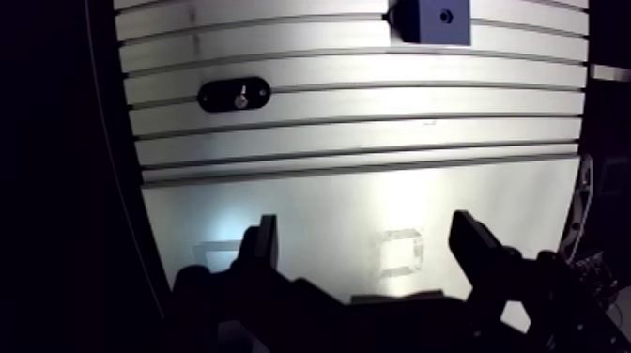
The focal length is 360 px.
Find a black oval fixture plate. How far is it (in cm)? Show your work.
Location: (239, 93)
Edge pixels: (197, 98), (271, 91)
Size in pixels = √((271 - 197)² + (98 - 91)²) = 74 px
Physical size ≈ 10.6 cm
Distance from the camera = focal length × physical size / size in pixels = 360 × 10.6 / 74 = 51.6 cm
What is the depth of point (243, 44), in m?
0.474
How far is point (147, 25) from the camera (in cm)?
45.4
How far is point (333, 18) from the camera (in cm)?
46.8
